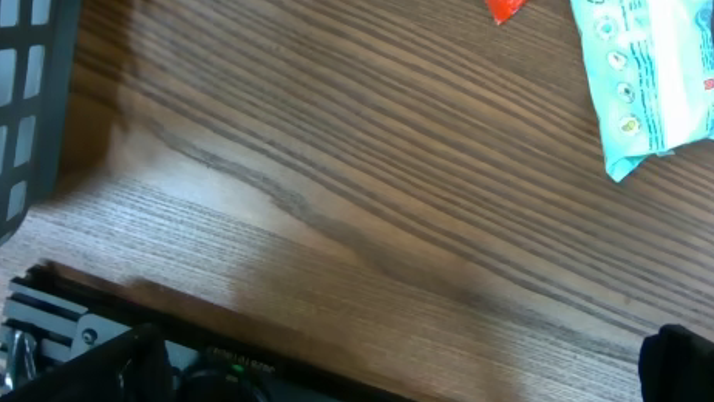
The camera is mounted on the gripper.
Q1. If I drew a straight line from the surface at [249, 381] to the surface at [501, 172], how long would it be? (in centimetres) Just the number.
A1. 20.3

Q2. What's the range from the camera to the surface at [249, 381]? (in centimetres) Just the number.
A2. 32.6

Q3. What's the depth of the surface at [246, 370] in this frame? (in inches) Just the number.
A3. 13.0

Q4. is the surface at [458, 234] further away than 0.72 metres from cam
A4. No

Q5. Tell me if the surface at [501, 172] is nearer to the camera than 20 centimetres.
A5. No

